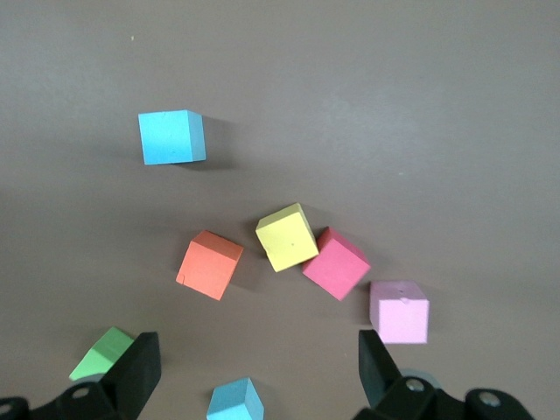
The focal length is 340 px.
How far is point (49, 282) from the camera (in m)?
0.502
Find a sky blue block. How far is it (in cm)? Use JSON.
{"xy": [171, 135], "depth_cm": 39.2}
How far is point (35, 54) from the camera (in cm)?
44.0
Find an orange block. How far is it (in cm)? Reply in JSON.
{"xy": [211, 260], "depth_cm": 42.1}
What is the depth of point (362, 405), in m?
0.516
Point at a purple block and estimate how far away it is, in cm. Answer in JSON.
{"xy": [399, 306], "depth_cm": 41.7}
